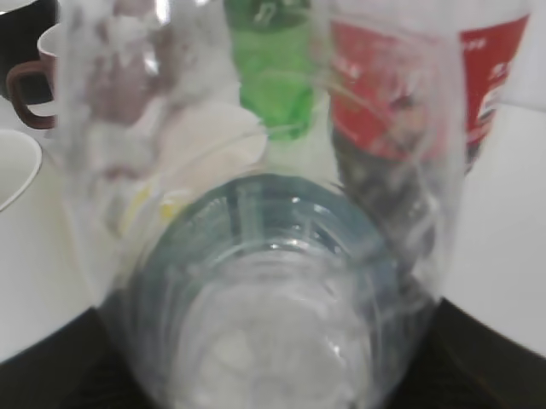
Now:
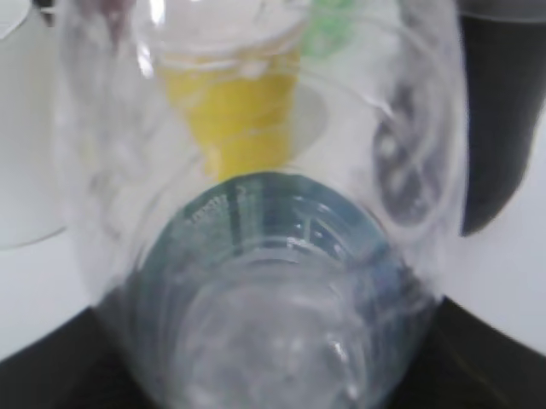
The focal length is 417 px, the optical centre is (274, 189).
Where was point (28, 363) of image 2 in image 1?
on the gripper
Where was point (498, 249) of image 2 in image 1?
hidden
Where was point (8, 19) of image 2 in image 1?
[15, 163]
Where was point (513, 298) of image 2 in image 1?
hidden
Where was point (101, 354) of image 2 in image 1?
on the gripper
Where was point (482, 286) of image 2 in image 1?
hidden
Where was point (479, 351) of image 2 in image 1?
on the gripper
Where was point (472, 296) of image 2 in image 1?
hidden
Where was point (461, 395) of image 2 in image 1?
on the gripper
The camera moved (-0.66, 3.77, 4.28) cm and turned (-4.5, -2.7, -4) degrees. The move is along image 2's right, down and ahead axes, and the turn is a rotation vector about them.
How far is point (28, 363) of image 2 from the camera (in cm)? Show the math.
In image 1: it moves with the camera, so can't triangulate
Estimated depth ≈ 6.6 cm
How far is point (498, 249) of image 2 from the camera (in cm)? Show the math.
In image 1: hidden, so can't triangulate
Estimated depth ≈ 15.5 cm
